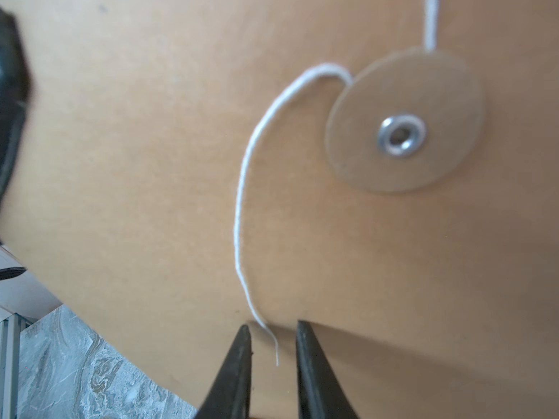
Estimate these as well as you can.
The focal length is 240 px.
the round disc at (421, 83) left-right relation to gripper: right
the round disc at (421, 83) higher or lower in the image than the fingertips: higher
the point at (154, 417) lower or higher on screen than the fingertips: lower
